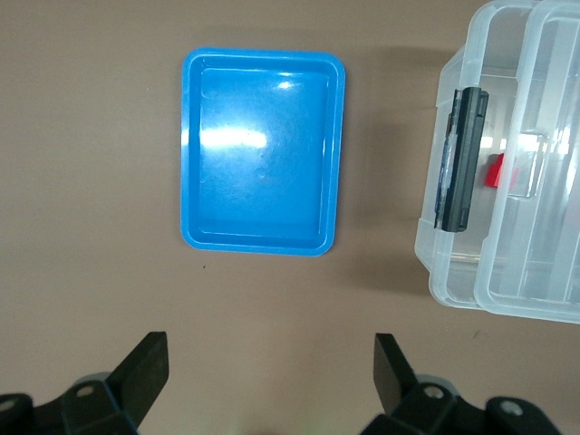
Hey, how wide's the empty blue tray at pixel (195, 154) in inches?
approximately 10.5 inches
